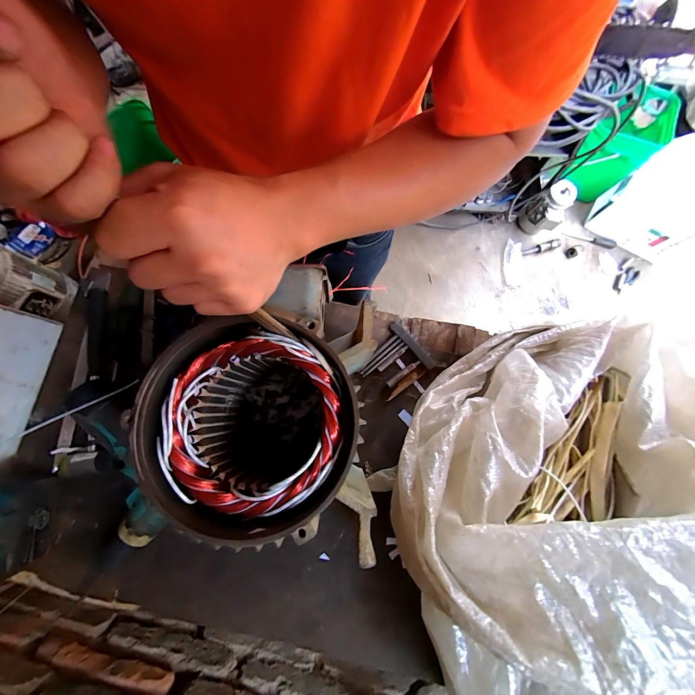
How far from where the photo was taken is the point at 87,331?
0.45 metres

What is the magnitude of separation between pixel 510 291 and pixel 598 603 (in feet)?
4.29

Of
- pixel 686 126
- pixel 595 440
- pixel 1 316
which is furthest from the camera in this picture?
pixel 686 126

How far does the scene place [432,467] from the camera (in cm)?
28.4

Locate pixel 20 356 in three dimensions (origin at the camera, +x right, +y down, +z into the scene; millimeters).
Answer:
(-448, 12, 423)

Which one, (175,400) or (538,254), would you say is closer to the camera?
(175,400)

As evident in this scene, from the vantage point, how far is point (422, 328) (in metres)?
0.46

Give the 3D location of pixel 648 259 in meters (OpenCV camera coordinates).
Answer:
(1.296, -0.380, 1.328)

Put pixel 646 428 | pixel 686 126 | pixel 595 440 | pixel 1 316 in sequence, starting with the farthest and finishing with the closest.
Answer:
pixel 686 126 → pixel 1 316 → pixel 595 440 → pixel 646 428

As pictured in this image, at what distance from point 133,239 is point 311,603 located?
45.7 centimetres

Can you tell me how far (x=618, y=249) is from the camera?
1.36m

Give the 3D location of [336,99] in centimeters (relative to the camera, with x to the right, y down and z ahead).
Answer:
(-0.7, -17.3, 21.5)

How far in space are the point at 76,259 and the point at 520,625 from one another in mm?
1511

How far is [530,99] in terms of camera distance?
0.634 feet

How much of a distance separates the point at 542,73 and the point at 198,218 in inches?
8.50

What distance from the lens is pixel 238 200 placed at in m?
0.18

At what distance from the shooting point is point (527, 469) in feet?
0.83

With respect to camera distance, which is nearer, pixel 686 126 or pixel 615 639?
pixel 615 639

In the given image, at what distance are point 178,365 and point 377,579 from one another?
36.3 centimetres

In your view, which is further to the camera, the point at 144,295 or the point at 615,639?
the point at 144,295

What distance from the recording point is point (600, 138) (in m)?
1.04

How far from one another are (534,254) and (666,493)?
1278 millimetres

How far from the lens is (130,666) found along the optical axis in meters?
0.47
